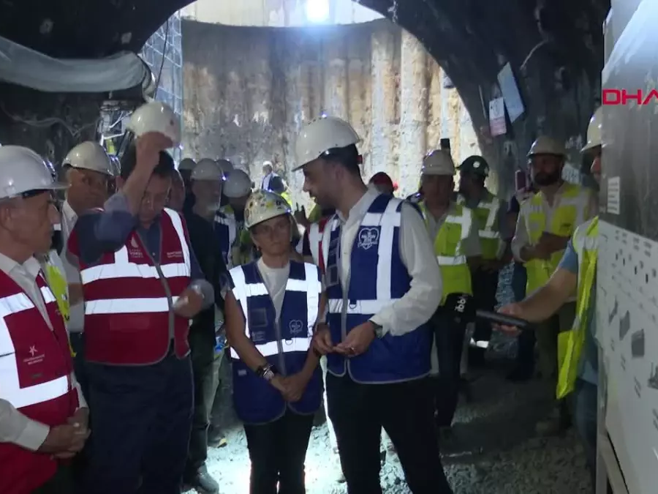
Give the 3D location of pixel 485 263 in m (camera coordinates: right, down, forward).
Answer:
(1.50, 0.16, 6.09)

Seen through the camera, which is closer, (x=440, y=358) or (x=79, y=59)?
(x=440, y=358)

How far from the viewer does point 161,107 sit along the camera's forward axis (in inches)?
108

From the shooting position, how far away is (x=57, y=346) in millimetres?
2262

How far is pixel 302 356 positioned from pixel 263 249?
568 millimetres

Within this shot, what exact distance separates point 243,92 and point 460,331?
50.6 feet

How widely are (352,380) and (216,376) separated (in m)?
2.11

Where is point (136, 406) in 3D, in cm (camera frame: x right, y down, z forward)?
(-83, 69, 280)

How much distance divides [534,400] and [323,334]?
11.0 ft

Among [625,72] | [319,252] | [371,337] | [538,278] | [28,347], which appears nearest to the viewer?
[625,72]

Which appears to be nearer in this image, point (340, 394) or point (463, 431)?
point (340, 394)

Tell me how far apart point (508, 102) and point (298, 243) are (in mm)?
4237

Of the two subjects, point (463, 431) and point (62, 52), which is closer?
point (463, 431)

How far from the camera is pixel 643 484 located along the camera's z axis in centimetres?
129

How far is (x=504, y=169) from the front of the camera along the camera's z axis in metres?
8.87

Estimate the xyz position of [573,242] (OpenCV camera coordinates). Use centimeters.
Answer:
(100, -2, 260)

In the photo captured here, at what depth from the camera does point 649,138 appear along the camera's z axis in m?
1.20

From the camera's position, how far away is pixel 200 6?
1924 centimetres

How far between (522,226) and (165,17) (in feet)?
19.8

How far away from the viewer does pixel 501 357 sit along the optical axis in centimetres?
693

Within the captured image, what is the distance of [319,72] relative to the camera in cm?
1921

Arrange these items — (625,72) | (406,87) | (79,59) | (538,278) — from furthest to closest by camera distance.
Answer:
(406,87) > (79,59) > (538,278) > (625,72)

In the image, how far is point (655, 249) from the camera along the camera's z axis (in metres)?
1.15
